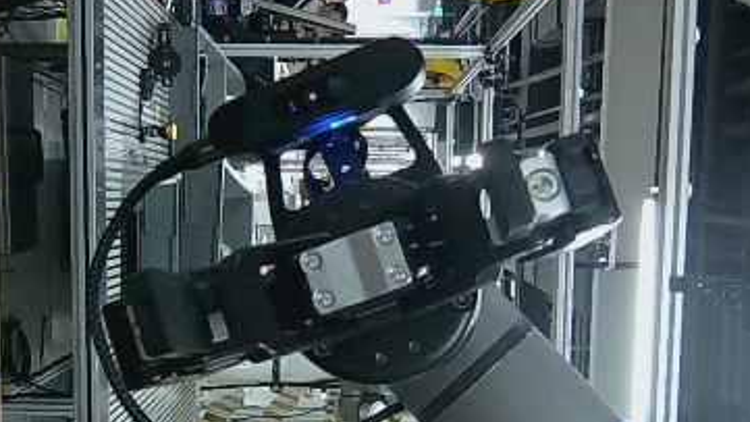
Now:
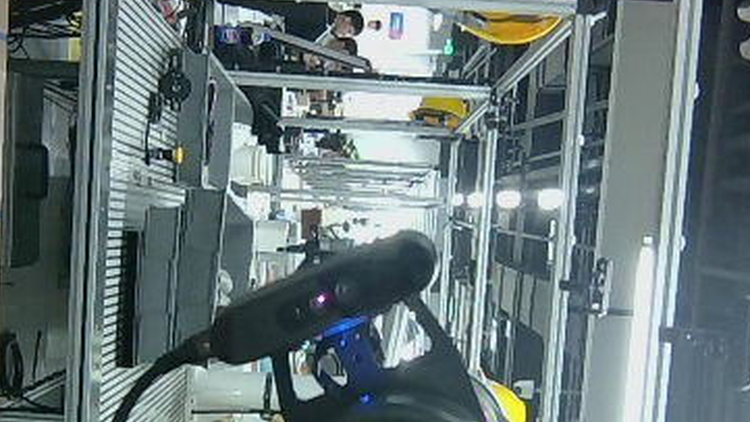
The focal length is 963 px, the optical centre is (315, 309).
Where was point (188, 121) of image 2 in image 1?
[180, 96]
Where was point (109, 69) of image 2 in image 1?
[97, 48]
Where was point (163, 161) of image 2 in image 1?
[157, 138]
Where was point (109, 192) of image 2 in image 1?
[104, 172]
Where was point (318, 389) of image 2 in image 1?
moved
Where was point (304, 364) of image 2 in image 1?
moved
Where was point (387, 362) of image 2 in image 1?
moved
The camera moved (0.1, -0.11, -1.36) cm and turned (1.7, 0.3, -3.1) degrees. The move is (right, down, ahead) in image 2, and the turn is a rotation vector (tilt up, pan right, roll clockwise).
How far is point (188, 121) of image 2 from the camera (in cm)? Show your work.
In image 1: (180, 96)
Lens distortion: small
Corrected for the turn = (180, 96) rotated by (-1.7, -0.3, 3.1) degrees = (187, 119)
Parallax in y = 119 − 121 = -2 px, too small to triangulate
Estimated depth ≈ 257.0 cm
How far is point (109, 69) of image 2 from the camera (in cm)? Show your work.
In image 1: (97, 48)
Lens distortion: small
Corrected for the turn = (97, 48) rotated by (-1.7, -0.3, 3.1) degrees = (107, 67)
Parallax in x = 107 − 109 = -2 px, too small to triangulate
Estimated depth ≈ 196.0 cm
